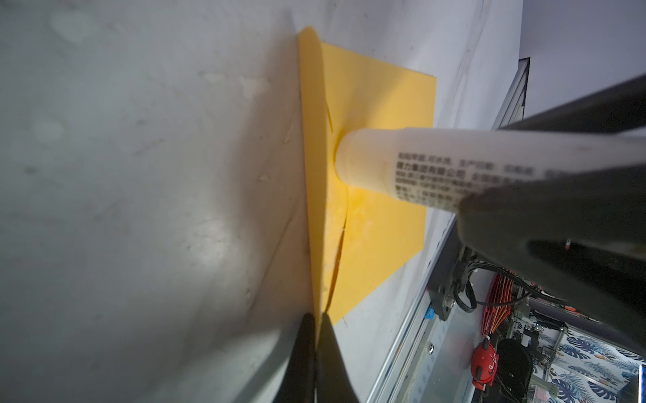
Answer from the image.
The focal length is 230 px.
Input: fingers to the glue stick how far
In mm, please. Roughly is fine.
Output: 73
